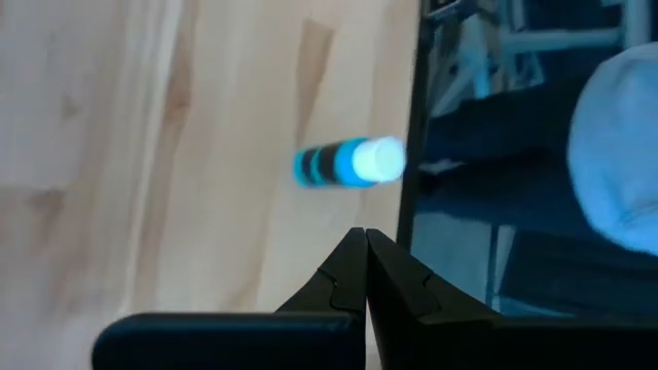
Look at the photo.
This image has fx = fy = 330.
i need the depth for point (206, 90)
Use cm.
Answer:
approximately 24.2 cm
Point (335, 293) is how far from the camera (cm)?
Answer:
approximately 6.3 cm
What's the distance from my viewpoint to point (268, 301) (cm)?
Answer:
approximately 27.2 cm
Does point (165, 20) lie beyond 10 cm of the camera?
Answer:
yes
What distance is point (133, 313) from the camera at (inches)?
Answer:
approximately 8.7 in
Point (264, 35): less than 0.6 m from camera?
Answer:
yes
